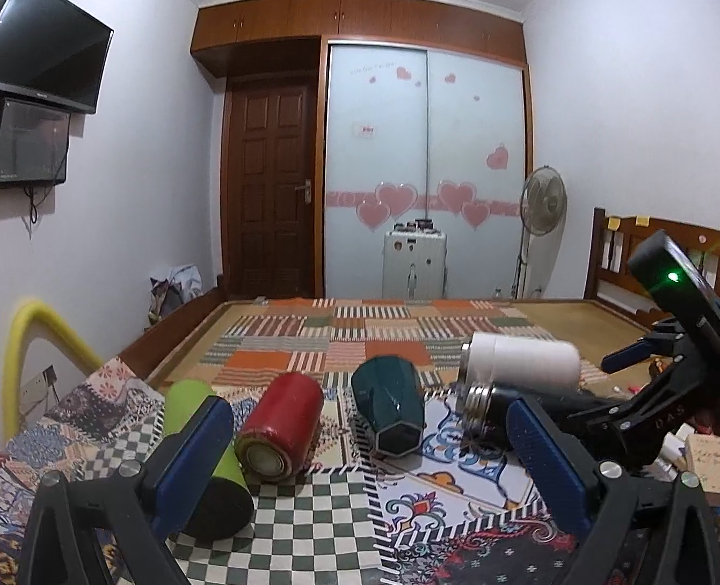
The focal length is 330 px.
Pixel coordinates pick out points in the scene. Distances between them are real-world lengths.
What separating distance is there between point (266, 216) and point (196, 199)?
2.098 ft

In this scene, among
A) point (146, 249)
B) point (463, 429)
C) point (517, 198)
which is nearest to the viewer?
point (463, 429)

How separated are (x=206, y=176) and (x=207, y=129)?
0.436 metres

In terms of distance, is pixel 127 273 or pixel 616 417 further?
pixel 127 273

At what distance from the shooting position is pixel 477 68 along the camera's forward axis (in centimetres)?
194.1

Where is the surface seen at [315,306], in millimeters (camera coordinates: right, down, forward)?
(-187, 57, 1397)

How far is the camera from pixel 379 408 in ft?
0.916

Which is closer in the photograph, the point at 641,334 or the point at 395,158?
the point at 641,334

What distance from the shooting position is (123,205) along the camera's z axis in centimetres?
138.3

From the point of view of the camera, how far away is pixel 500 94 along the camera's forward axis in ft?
6.558

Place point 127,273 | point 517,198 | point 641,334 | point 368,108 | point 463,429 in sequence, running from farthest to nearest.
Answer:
1. point 517,198
2. point 368,108
3. point 127,273
4. point 641,334
5. point 463,429

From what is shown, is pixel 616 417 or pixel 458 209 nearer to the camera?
pixel 616 417

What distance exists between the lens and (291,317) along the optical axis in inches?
48.79

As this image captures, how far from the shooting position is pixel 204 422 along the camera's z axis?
0.088 m

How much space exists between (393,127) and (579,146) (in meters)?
1.247

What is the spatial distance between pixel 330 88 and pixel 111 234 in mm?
1672

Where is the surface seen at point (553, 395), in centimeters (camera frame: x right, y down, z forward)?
(18.0, 9.5, 25.9)

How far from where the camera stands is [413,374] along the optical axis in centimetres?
32.6

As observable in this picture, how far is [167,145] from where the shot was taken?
1792 mm

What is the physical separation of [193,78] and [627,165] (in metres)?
2.960

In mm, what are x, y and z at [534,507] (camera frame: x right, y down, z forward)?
(139, 172, 195)

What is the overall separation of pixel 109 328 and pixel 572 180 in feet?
9.046

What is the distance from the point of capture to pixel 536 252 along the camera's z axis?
7.189 ft
